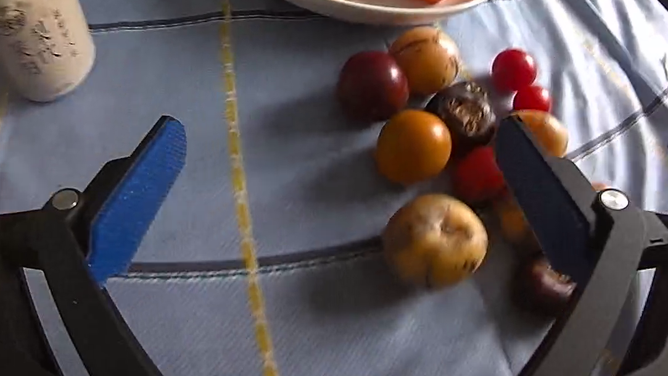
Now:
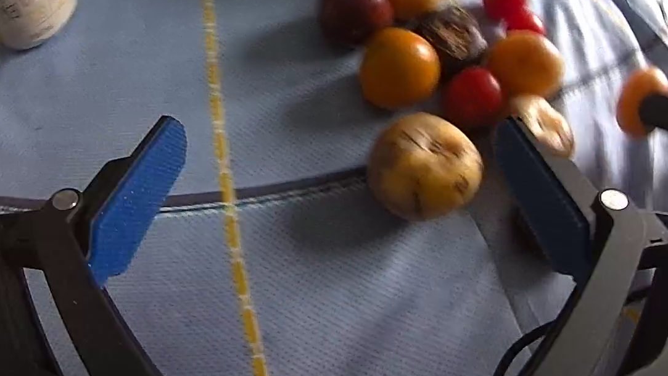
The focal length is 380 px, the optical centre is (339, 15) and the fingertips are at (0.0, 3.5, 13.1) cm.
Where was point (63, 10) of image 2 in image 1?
[82, 66]
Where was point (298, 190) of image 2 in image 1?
[317, 259]
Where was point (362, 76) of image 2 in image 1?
[378, 152]
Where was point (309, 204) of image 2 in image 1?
[326, 272]
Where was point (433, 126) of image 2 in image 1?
[445, 208]
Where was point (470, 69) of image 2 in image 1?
[481, 148]
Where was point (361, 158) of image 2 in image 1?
[375, 230]
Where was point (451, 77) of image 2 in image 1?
[463, 155]
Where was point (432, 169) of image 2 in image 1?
[443, 249]
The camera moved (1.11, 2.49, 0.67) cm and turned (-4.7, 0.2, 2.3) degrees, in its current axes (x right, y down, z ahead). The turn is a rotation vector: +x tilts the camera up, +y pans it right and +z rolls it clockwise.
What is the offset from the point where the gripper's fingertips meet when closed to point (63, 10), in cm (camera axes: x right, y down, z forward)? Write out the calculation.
Match in image 1: (82, 66)
Lens distortion: too large to triangulate
Depth by eye ≈ 18.3 cm
Right of the camera ≈ -16.5 cm
Down from the camera ≈ -0.3 cm
Offset = (right, down, depth) − fingertips = (-16.5, -0.3, 18.3) − (0.0, 3.5, 13.1) = (-16.5, -3.8, 5.2) cm
If I closed now, would that point be between the fingertips? no
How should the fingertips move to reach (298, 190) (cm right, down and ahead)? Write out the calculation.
Match in image 1: (317, 259)
Lens distortion: too large to triangulate
Depth by eye ≈ 15.0 cm
Right of the camera ≈ -1.7 cm
Down from the camera ≈ 7.5 cm
Offset = (right, down, depth) − fingertips = (-1.7, 7.5, 15.0) − (0.0, 3.5, 13.1) = (-1.7, 4.0, 1.9) cm
If I closed now, would that point be between the fingertips? no
